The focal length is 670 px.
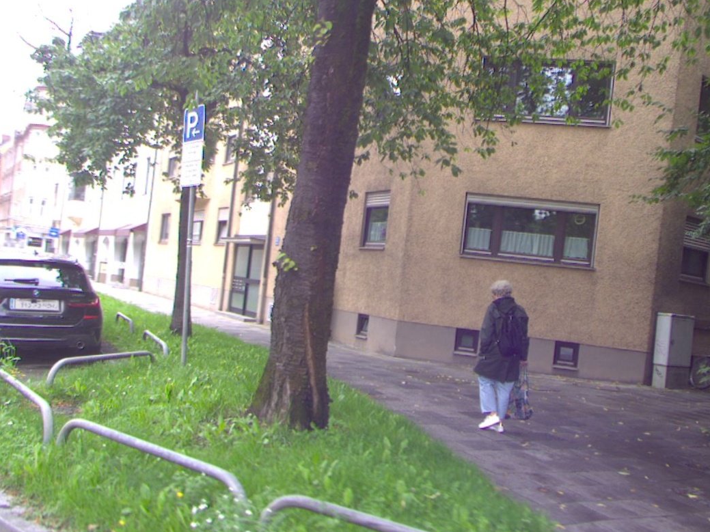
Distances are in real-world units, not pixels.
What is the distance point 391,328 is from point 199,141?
7174mm

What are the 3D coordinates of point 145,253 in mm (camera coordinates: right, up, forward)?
(-9836, 577, 32344)

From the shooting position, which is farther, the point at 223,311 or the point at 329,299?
the point at 223,311

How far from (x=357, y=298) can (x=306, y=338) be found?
1041 cm

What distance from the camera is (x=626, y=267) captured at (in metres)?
13.1

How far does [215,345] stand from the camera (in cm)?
1103

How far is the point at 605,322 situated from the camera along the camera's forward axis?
516 inches

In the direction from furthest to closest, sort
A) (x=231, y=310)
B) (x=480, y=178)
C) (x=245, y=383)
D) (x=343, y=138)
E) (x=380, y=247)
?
(x=231, y=310) > (x=380, y=247) > (x=480, y=178) > (x=245, y=383) > (x=343, y=138)

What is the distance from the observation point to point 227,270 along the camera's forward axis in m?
23.0

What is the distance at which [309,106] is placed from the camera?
17.6 ft

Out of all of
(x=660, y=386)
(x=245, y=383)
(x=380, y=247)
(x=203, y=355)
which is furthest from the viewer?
(x=380, y=247)

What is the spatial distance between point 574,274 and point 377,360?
4305 millimetres

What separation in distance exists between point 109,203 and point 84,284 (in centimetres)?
3473

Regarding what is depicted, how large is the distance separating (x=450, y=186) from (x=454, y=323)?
276 centimetres

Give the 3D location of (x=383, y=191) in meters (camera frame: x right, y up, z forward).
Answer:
(0.66, 1.61, 15.30)

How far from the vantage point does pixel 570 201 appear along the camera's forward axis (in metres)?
13.5

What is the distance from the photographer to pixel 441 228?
14060 mm

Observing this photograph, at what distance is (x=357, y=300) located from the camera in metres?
15.6

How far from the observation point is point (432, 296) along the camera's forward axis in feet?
46.0

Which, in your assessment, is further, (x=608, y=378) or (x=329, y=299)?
(x=608, y=378)

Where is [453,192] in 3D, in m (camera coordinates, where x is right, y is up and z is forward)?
(2.06, 1.46, 14.01)

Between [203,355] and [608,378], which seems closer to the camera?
[203,355]

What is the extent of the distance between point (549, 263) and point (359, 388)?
249 inches
